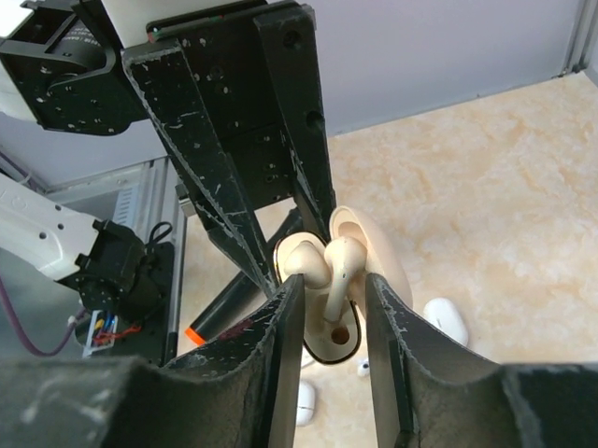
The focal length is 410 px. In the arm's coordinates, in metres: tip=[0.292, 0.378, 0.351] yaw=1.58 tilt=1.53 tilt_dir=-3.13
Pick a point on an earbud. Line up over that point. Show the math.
Earbud: pixel (304, 261)
Spot straight below the gripper: (388, 444)
Error right in the image ≈ -0.011 m
Error up in the image ≈ 0.005 m
Image right, in the arm's axes = (cos(yaw), sin(yaw)) = (cos(1.58), sin(1.58)) = (-0.009, 1.000)
Image up, in the arm's axes = (-sin(yaw), cos(yaw)) = (-1.000, -0.009)
Move = error right × image right + error up × image up = -0.011 × (-0.009, 1.000) + 0.005 × (-1.000, -0.009) = (-0.005, -0.011) m
New position = tip + move = (0.292, 0.378) + (-0.005, -0.011) = (0.287, 0.367) m
Length of the move = √((-0.005)² + (-0.011)²) = 0.012 m
Lined up before the move (within 0.02 m)? 0.012 < 0.02, so yes
